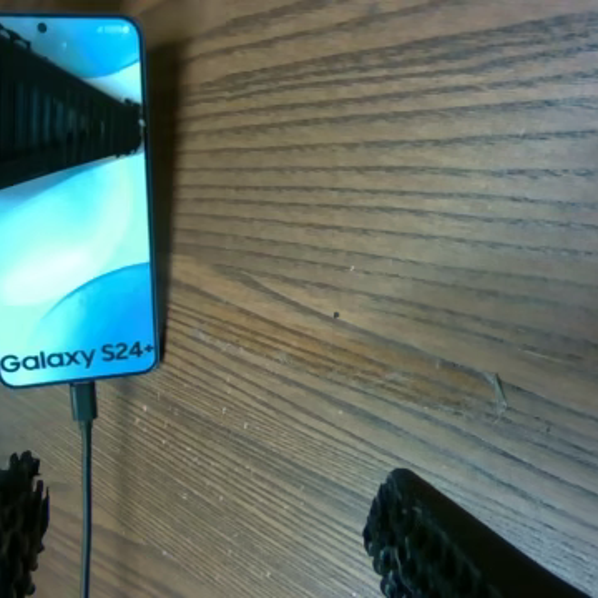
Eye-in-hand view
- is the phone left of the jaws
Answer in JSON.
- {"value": true}
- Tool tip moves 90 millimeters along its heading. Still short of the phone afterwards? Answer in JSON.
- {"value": true}
